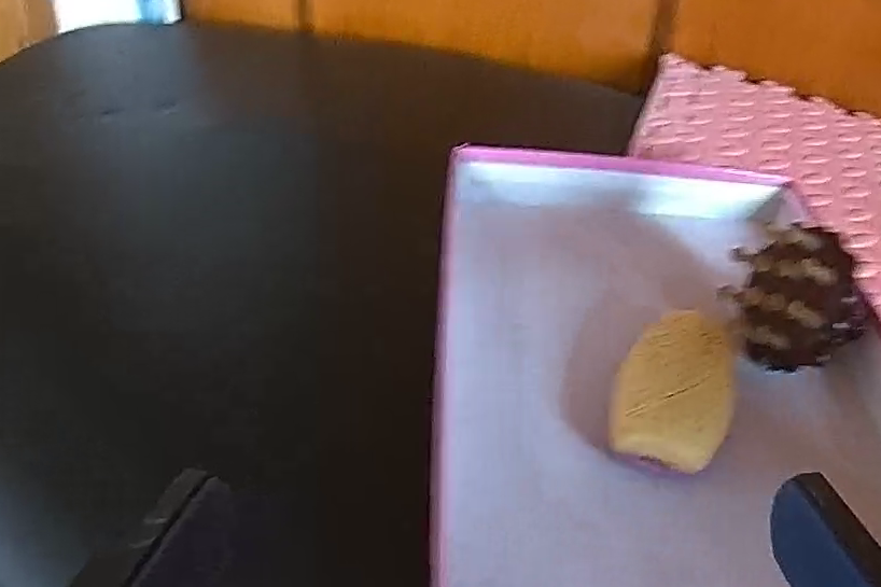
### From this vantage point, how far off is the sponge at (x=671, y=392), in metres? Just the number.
0.220

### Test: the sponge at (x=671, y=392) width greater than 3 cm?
Yep.

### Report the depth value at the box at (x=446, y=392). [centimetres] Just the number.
21.7

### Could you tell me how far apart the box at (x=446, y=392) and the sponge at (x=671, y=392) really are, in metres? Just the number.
0.077

